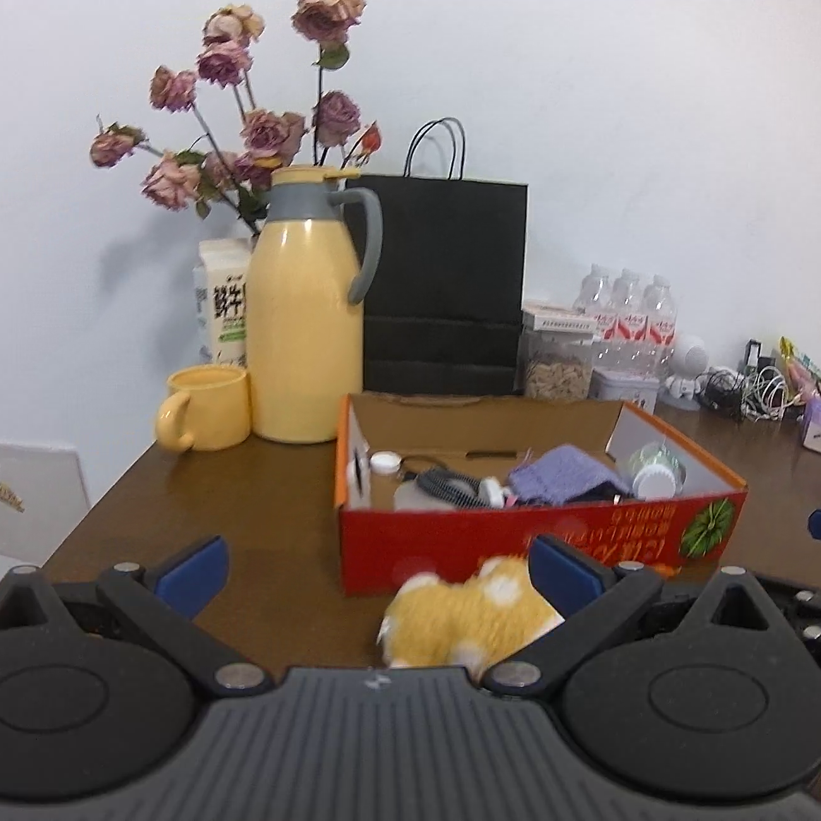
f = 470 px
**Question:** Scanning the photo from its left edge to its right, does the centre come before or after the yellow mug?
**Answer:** after

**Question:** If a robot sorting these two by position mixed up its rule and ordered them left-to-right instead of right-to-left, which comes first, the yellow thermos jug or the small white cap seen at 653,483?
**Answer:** the yellow thermos jug

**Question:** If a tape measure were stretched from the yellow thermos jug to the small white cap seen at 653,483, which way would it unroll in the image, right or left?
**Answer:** right

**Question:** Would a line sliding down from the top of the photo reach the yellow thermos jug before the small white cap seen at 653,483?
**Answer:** yes

